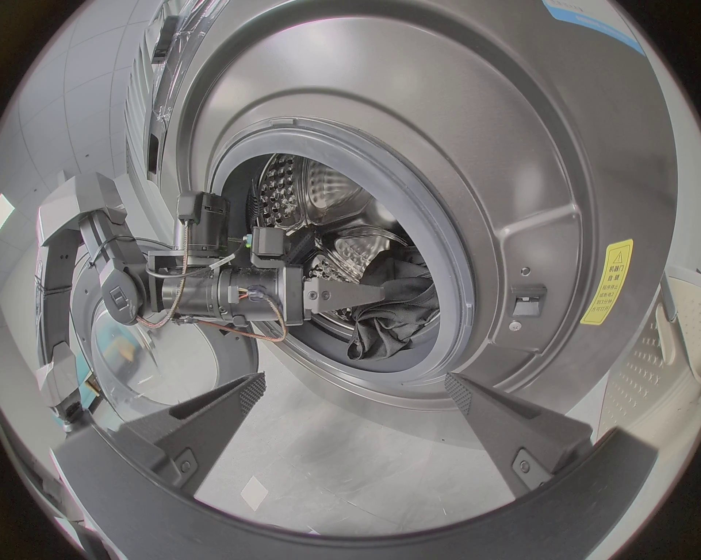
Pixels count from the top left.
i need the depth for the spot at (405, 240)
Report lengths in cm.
Approximately 41.6 cm
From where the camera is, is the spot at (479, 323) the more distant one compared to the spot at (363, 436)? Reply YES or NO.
NO
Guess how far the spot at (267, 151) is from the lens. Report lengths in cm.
Approximately 10.7 cm
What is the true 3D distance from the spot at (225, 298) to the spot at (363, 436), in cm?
Approximately 52.7 cm
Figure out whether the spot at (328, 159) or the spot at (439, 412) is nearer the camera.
The spot at (328, 159)
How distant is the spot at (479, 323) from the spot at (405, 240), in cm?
Approximately 32.7 cm
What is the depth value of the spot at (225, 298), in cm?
Approximately 14.9 cm
